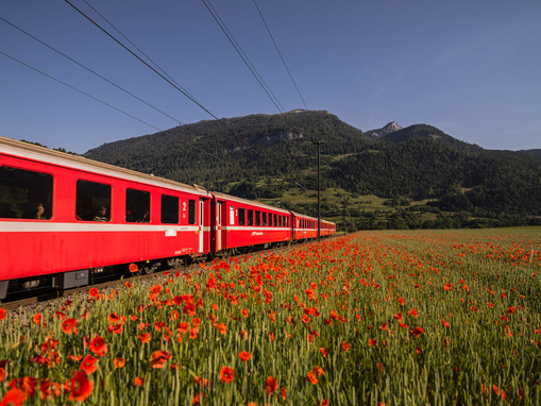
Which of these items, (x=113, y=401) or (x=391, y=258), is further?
(x=391, y=258)

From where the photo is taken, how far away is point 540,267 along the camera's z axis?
746 cm

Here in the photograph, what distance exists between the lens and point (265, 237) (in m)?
21.7

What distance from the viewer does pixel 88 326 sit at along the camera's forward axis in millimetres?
3012

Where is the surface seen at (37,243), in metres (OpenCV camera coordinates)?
(-4.40, 0.79, 6.05)

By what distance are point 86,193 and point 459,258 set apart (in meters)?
10.7

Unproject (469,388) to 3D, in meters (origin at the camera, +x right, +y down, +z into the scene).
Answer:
(1.27, 1.19, 1.93)

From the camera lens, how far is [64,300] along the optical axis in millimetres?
6065

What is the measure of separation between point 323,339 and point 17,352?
7.75 ft

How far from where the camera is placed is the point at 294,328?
2.88 m

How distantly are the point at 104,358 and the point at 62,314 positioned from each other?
1.10 meters

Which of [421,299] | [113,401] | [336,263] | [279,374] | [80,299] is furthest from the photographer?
[336,263]

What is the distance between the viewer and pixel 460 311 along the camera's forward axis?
141 inches

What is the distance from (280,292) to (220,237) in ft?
35.9

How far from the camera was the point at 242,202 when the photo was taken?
1733cm

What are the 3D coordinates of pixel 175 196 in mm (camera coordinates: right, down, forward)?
(-3271, -214, 10961)

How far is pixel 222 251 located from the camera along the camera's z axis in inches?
639

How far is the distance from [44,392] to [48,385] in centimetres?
7

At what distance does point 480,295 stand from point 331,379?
3.60 meters

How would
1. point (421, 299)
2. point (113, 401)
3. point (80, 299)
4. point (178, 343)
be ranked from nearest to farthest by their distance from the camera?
point (113, 401), point (178, 343), point (421, 299), point (80, 299)

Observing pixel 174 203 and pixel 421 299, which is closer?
pixel 421 299

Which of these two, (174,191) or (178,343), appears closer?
(178,343)

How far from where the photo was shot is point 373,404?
1.61 m
